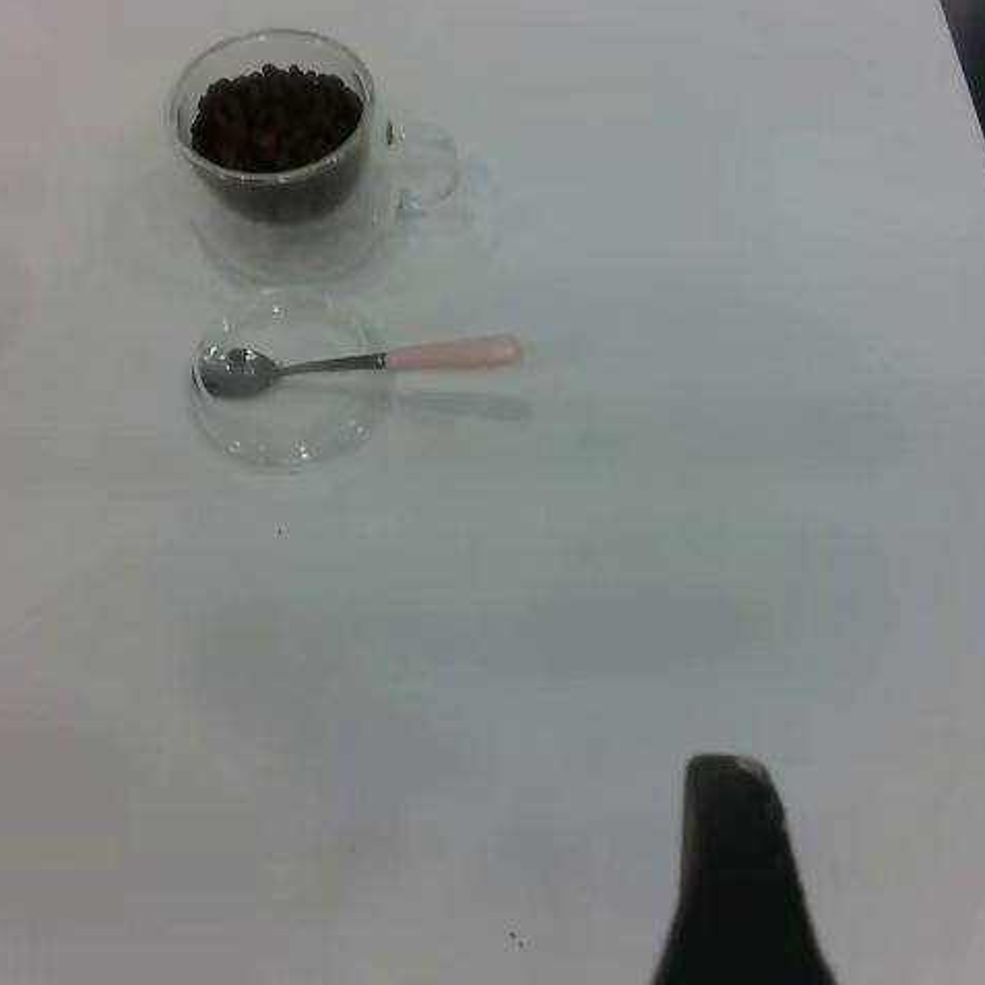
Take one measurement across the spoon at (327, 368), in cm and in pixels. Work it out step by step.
Actual span ~ 13.7 cm
Edge pixels: (199, 373), (512, 361)
Span in pixels = sqrt((512 - 199)**2 + (373 - 361)**2) = 313 px
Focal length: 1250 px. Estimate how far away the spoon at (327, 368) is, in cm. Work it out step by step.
Depth = focal length * actual span / span in pixels = 1250 * 13.7 / 313 = 54.7 cm
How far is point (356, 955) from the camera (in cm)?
43.8
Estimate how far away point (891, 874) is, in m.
0.450
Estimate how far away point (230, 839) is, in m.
0.456
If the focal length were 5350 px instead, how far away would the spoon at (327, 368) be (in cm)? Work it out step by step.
Depth = focal length * actual span / span in pixels = 5350 * 13.7 / 313 = 234.2 cm
